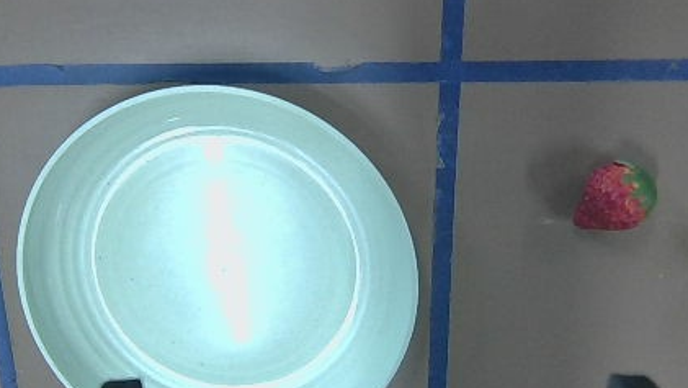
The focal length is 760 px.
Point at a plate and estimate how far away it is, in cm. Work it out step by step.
Pixel: (218, 270)
Edges: (45, 164), (391, 380)
Apparent size = √((391 - 45)² + (380 - 164)²) = 408 px
Physical size ≈ 19.5 cm
Depth = focal length · physical size / apparent size = 760 · 19.5 / 408 = 36.3 cm
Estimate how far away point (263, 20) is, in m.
0.352
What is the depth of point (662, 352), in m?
0.388
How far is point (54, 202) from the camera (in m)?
0.371
